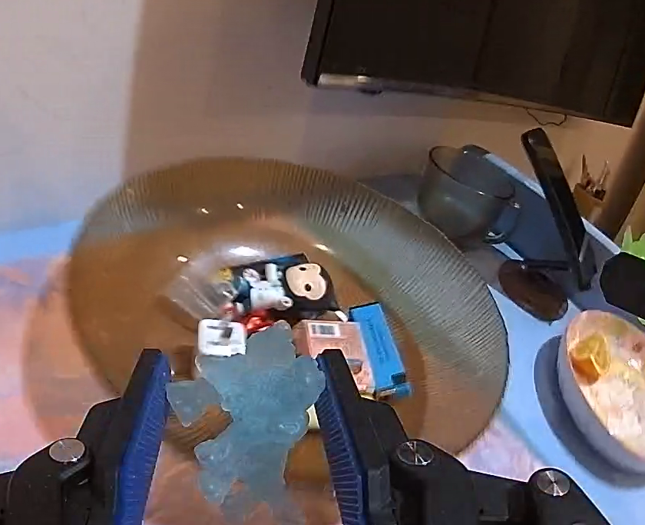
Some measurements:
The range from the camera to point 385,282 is three hundred eighty-two millimetres.
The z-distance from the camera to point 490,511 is sixty-nine millimetres.
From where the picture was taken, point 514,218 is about four hundred eighty-nine millimetres away.
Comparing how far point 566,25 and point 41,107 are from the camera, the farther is point 566,25.
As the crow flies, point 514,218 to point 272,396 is four hundred forty-one millimetres.
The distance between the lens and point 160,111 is three hundred fifty-four millimetres.
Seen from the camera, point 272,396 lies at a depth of one hundred nineteen millimetres.
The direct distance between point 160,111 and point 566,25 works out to four hundred seventy-six millimetres.
